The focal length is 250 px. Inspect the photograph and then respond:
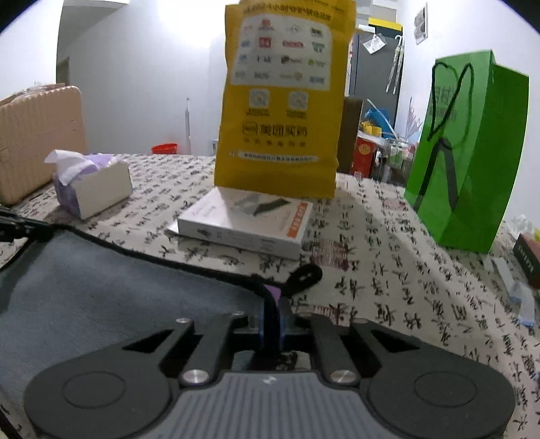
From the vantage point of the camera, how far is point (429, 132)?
304 millimetres

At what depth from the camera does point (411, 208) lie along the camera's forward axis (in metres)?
0.365

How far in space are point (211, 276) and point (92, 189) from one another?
0.790ft

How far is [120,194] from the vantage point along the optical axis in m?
0.330

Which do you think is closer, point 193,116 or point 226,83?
point 226,83

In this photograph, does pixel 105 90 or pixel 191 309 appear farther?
pixel 105 90

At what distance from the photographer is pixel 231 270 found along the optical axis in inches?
8.77

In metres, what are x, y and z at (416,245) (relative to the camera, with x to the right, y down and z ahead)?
(0.180, 0.002, 0.274)

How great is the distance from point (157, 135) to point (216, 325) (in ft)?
10.362

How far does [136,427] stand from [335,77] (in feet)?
1.128

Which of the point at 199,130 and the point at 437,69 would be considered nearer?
the point at 437,69

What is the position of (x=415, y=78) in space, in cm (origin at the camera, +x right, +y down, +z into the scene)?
(122.9, -140.4, 152.7)

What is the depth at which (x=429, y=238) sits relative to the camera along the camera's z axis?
0.289 metres

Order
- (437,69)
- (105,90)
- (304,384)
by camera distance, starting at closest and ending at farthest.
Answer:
(304,384) < (437,69) < (105,90)

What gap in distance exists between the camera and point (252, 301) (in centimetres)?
17.9

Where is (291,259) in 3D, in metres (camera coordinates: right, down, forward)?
(0.020, 0.015, 0.240)

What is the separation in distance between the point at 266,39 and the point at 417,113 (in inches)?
77.65

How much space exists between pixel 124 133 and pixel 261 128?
3331mm

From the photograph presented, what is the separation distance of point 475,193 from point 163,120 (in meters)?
3.051

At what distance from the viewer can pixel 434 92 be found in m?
0.269

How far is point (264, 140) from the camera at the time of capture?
29.7 cm

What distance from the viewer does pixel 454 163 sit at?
0.816ft

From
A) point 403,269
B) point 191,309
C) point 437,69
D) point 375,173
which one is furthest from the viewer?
point 375,173
